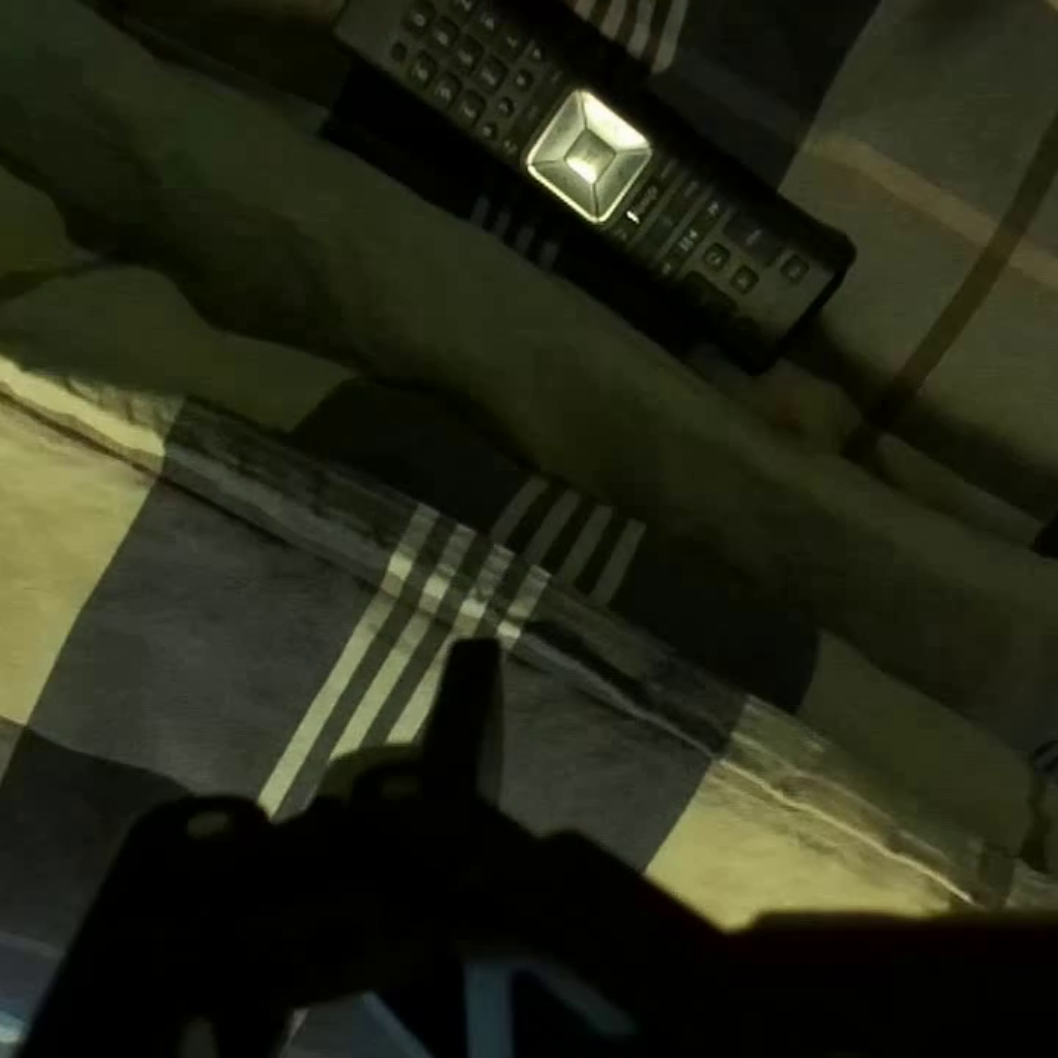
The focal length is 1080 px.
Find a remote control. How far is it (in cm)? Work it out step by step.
Location: (512, 68)
Edges: (550, 195), (638, 86)
Size in the image = √((638 - 550)² + (195 - 86)²) = 140 px
Real size ≈ 4.8 cm
Depth = focal length · real size / size in the image = 1080 · 4.8 / 140 = 37.0 cm
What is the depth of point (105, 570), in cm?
26.7
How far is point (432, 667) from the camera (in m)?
0.274
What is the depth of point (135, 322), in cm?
28.5
